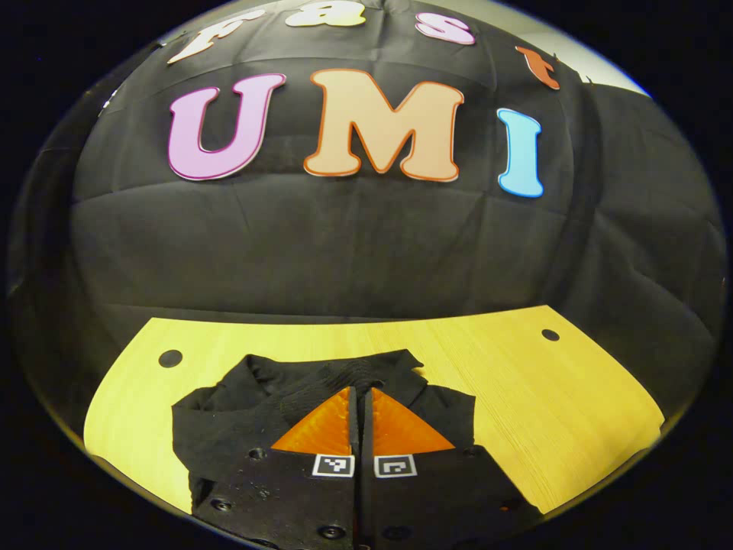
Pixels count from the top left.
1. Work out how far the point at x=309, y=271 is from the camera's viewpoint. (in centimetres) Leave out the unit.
51.5
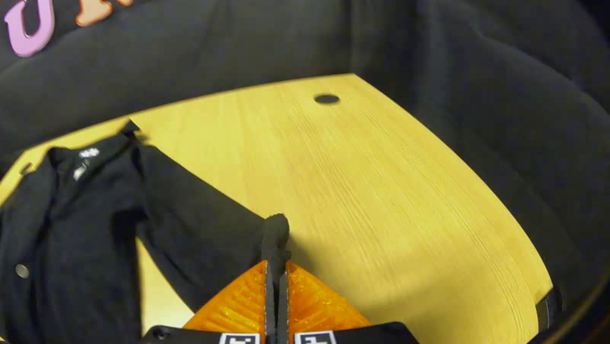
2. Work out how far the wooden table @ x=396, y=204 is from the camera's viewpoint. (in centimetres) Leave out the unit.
28.5
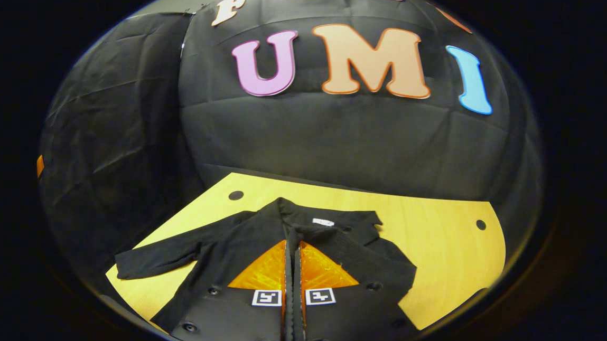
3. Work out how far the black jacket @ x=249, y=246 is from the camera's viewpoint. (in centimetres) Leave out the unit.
32.5
